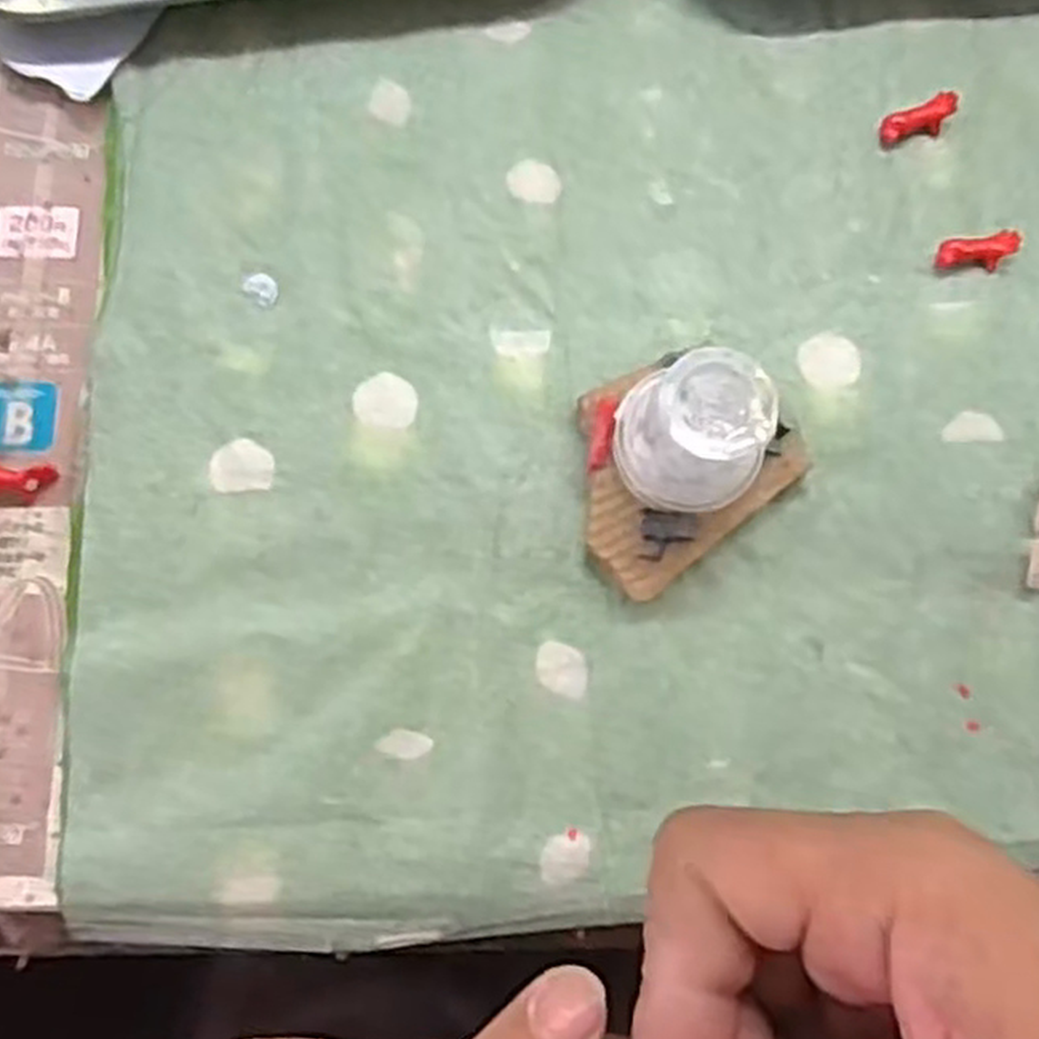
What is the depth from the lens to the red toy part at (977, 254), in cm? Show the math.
Edges: (933, 261), (1021, 247)
Actual span across the view ≈ 2.6 cm
Apparent span = √((1021 - 933)² + (261 - 247)²) = 89 px
Focal length ≈ 1040 px
Depth = focal length · actual span / apparent span = 1040 · 2.6 / 89 = 30.4 cm
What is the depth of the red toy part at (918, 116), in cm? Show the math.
Edges: (878, 140), (958, 105)
Actual span across the view ≈ 2.6 cm
Apparent span = √((958 - 878)² + (140 - 105)²) = 87 px
Depth = focal length · actual span / apparent span = 1040 · 2.6 / 87 = 31.1 cm
